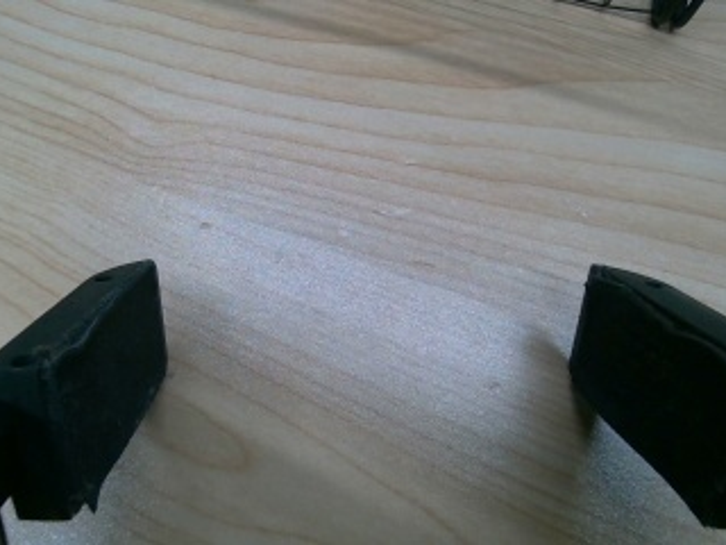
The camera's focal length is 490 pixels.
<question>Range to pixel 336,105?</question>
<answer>It's about 13.2 centimeters away.</answer>
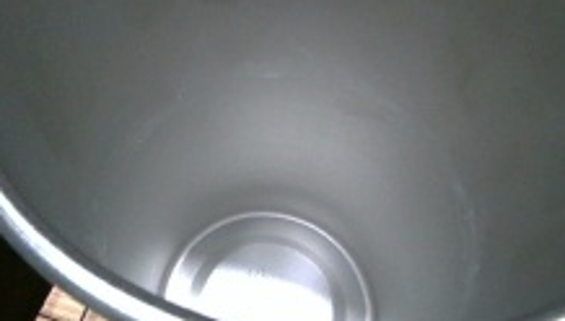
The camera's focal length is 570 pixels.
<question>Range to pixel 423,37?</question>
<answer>It's about 9.8 centimeters away.</answer>
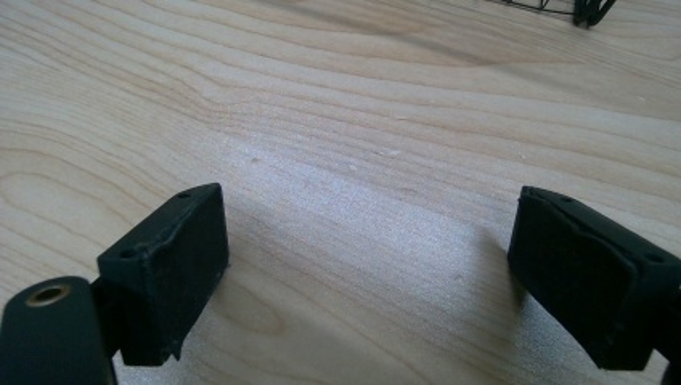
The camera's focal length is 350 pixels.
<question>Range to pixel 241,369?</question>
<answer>It's about 8.8 centimeters away.</answer>
